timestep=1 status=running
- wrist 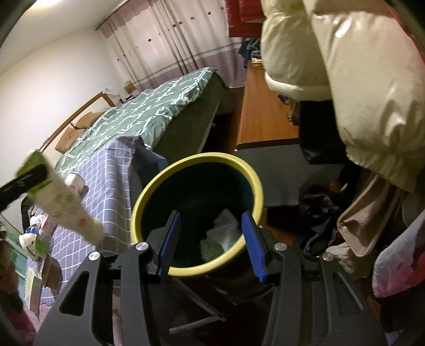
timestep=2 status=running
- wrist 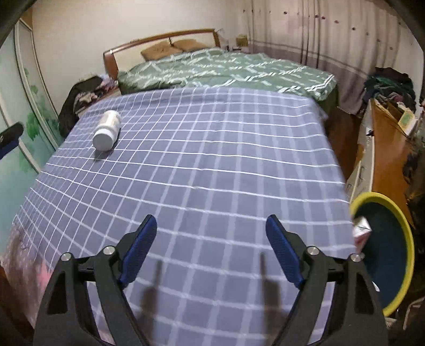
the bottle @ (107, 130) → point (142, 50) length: 7 ft.
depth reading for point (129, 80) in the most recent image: 5 ft.
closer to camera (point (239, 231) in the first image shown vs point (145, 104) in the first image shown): Point (239, 231) in the first image shown.
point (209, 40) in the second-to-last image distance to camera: 7 ft.
